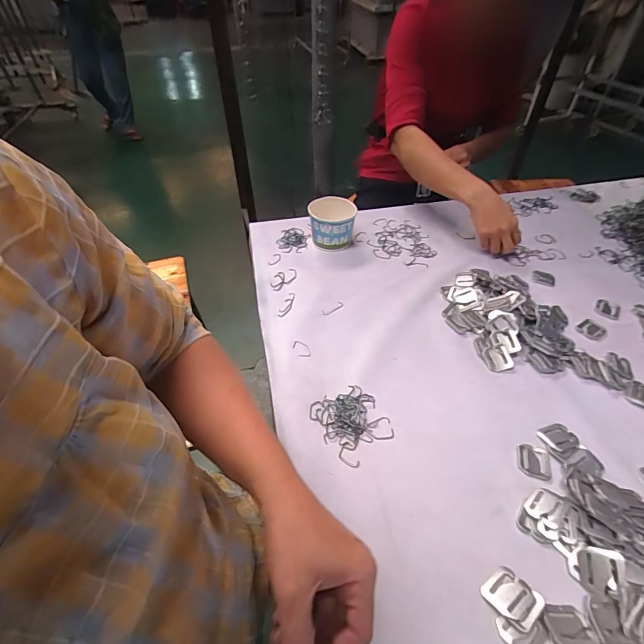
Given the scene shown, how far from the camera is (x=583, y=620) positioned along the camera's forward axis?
0.333 m

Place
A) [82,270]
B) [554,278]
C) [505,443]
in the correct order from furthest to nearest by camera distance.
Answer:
1. [554,278]
2. [505,443]
3. [82,270]

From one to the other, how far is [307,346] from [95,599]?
0.412 metres

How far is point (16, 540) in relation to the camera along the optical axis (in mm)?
163

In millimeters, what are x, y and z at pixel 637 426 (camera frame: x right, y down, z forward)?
(401, 133, 467)

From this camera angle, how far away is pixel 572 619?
0.333 m

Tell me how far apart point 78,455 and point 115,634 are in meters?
0.089

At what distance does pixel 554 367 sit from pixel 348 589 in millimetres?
440

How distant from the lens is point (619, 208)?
0.827m

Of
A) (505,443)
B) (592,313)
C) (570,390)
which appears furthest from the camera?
(592,313)

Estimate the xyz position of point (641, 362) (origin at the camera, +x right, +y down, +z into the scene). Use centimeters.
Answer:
(47.4, 6.0, 54.4)

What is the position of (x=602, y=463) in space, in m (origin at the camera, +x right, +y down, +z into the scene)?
(0.335, 0.168, 0.438)

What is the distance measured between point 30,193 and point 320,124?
4.340 ft

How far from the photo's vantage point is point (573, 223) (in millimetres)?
786

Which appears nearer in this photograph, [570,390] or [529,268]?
[570,390]

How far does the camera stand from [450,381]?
0.524 m

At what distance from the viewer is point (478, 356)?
54.9 centimetres

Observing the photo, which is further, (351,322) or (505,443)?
(351,322)

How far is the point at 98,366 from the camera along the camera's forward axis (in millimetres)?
203

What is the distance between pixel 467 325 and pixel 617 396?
0.215 metres

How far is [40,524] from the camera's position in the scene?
0.171 m

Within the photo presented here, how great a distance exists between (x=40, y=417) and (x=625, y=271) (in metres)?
0.874

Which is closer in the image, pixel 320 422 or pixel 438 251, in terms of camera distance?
pixel 320 422
